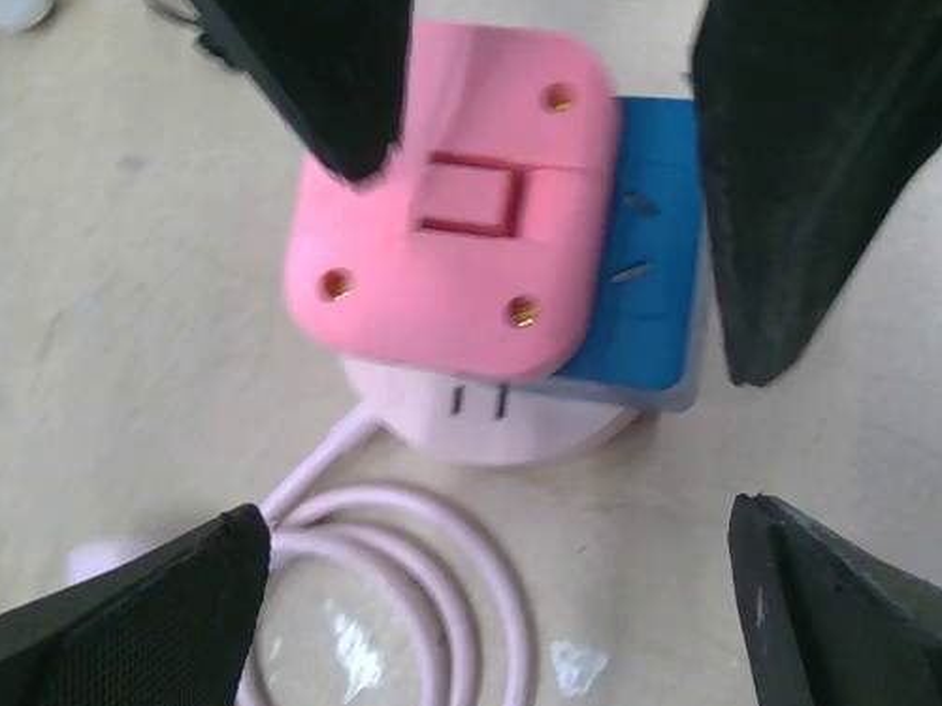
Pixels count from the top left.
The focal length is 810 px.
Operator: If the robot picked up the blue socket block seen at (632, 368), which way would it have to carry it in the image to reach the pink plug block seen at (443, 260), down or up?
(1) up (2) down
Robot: (1)
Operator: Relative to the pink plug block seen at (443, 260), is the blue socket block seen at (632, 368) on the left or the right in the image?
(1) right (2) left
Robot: (1)
